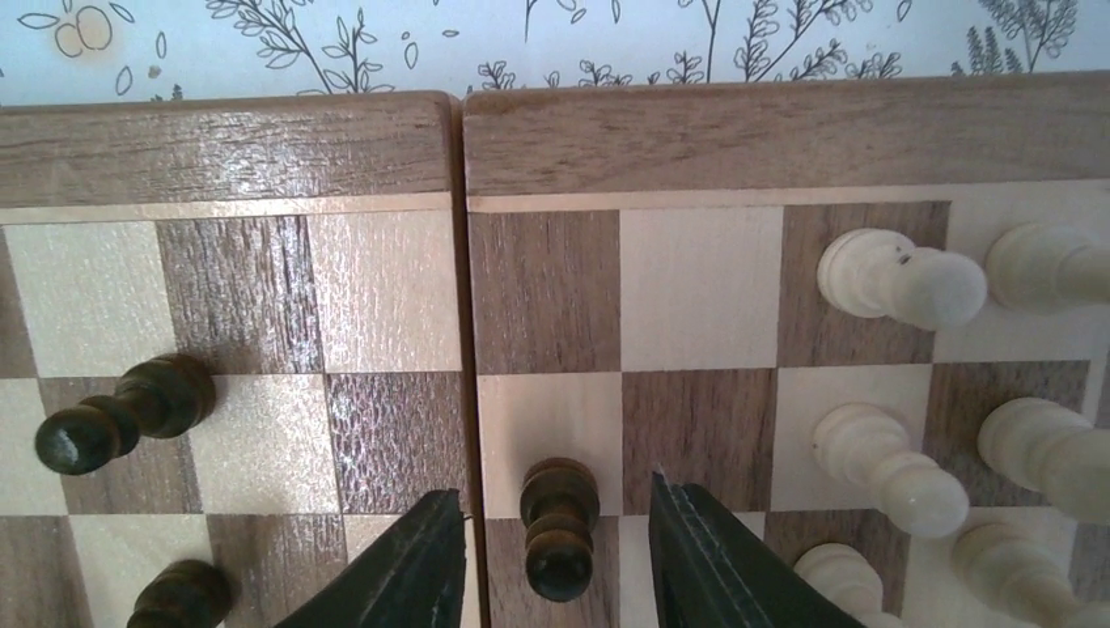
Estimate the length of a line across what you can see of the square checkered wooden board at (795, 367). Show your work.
Physical span ~ 9.2 cm
Opposite edges: (786, 86), (801, 553)
Span in the image = sqrt((801 - 786)**2 + (553 - 86)**2) = 467 px
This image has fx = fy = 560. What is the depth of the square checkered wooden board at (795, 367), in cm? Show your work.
Distance = focal length * physical span / span in the image = 560 * 9.2 / 467 = 11.0 cm
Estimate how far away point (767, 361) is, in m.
0.11
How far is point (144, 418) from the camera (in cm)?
9.7
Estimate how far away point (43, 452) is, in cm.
8.6
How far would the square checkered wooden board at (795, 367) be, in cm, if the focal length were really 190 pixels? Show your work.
Distance = focal length * physical span / span in the image = 190 * 9.2 / 467 = 3.7 cm
